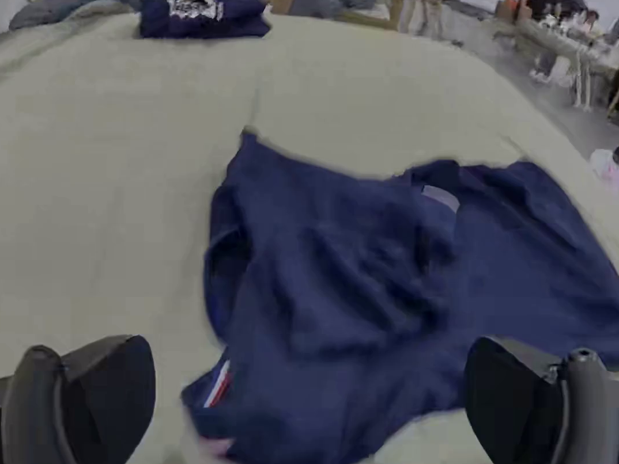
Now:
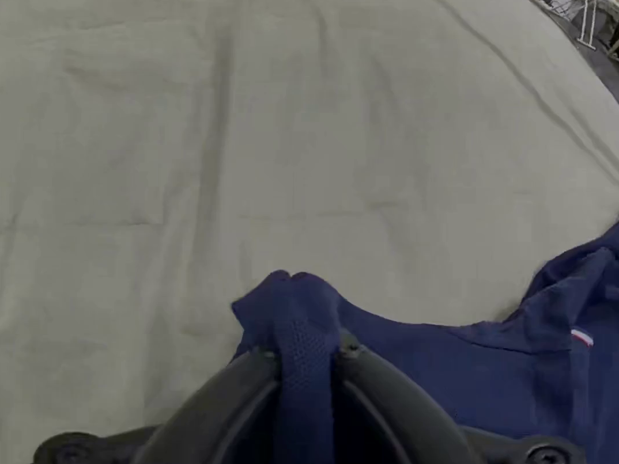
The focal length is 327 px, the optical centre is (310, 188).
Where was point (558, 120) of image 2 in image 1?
[463, 127]
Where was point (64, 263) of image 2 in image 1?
[178, 154]
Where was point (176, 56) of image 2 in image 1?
[233, 92]
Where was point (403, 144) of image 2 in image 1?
[341, 129]
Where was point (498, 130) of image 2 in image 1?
[406, 128]
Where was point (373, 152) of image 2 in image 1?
[325, 130]
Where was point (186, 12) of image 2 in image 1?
[237, 75]
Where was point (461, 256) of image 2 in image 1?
[365, 168]
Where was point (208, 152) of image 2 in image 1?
[248, 126]
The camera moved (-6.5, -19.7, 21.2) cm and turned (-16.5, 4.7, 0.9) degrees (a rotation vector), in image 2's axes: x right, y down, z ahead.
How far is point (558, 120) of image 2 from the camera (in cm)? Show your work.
Same point in image 1: (463, 127)
Lens distortion: too large to triangulate
Depth by eye ≈ 32.7 cm
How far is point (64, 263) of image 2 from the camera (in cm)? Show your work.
Same point in image 1: (178, 154)
Lens distortion: too large to triangulate
Depth by eye ≈ 15.2 cm
